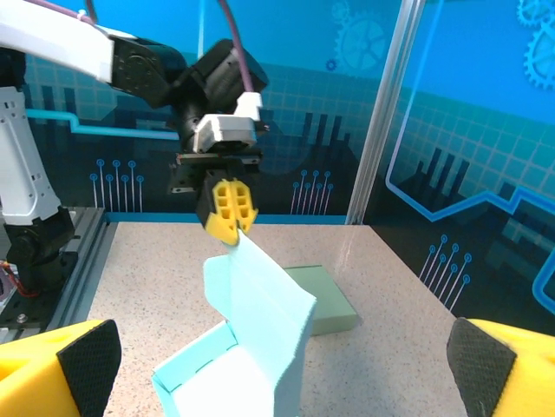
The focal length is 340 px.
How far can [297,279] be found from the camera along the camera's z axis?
67.3 centimetres

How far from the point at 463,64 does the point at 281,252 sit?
570mm

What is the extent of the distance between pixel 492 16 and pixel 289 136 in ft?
1.651

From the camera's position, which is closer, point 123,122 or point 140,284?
point 140,284

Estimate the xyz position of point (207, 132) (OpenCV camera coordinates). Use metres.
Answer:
(-0.065, -0.073, 0.311)

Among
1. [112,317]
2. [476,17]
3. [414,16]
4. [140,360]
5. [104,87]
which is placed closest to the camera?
[140,360]

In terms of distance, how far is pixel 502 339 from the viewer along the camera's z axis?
0.250ft

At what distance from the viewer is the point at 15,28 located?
15.09 inches

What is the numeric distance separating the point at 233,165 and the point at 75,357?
0.975ft

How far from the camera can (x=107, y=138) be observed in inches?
31.83

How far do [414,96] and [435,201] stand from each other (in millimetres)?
276

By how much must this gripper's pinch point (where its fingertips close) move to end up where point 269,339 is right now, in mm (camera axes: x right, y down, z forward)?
(-11, 93, 248)

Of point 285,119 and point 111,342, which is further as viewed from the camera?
point 285,119

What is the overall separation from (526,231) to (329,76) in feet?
1.873

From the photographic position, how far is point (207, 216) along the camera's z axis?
1.142ft

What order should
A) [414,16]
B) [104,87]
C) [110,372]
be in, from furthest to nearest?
1. [414,16]
2. [104,87]
3. [110,372]

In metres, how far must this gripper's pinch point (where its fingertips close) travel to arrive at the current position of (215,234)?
0.266

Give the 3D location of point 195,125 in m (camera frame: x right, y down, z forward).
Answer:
(-0.094, -0.098, 0.385)

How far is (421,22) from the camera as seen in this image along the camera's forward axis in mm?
821

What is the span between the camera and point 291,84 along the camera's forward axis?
0.864 metres

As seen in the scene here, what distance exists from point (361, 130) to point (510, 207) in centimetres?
46.7

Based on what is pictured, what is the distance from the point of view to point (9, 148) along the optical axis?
45.8cm

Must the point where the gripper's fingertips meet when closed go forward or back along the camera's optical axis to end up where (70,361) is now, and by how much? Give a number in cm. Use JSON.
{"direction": "back", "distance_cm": 1.9}

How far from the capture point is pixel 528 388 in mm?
66

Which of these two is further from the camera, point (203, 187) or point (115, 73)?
point (115, 73)

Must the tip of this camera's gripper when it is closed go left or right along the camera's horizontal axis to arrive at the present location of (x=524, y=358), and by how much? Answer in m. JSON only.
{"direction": "right", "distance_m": 0.048}

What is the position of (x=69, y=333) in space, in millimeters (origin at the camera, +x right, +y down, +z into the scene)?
(-51, 29, 82)
